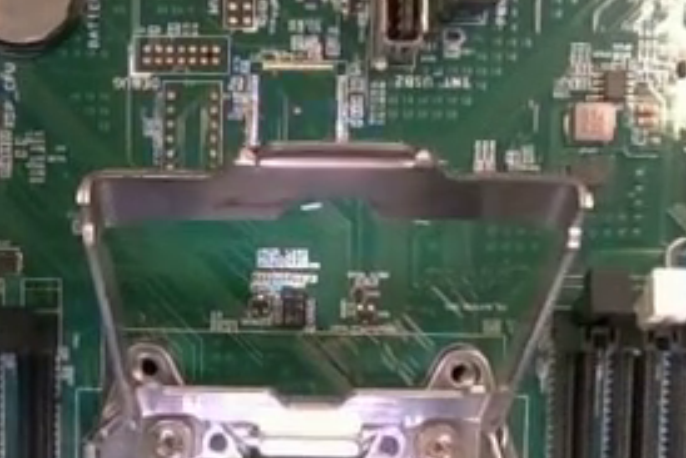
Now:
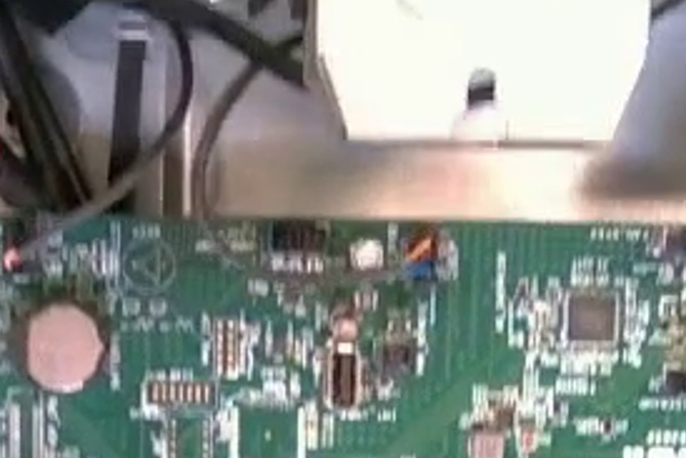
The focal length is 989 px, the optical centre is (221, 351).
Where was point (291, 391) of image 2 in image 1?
[328, 50]
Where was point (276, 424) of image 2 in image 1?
[308, 95]
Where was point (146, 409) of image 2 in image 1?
[135, 76]
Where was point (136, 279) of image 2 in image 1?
out of view
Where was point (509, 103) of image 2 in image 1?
out of view
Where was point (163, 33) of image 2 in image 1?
out of view
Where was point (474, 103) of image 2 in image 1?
out of view
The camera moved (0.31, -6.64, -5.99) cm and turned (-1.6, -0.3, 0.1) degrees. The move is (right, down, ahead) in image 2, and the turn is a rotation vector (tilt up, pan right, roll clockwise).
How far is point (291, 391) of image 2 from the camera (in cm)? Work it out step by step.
In image 1: (328, 50)
Lens distortion: small
Without the rotation = (328, 50) rotated by (1.6, 0.3, -0.1) degrees = (334, 19)
Parallax in y = 19 - 391 = -372 px
Pixels from centre = 19 - 351 = -332 px
Depth = (focal length * move down - pixels from centre * move ahead) / parallax = (989 * (-6.64) - (-332) * (-5.99)) / (-372) = (-6566.96 - 1988.68) / (-372) = -8555.64 / (-372) = 23.0 cm
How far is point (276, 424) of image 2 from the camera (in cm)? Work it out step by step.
In image 1: (308, 95)
Lens distortion: small
Without the rotation = (308, 95) rotated by (1.6, 0.3, -0.1) degrees = (313, 65)
Parallax in y = 65 - 424 = -359 px
Pixels from centre = 65 - 351 = -286 px
Depth = (focal length * move down - pixels from centre * move ahead) / parallax = (989 * (-6.64) - (-286) * (-5.99)) / (-359) = (-6566.96 - 1713.14) / (-359) = -8280.1 / (-359) = 23.1 cm
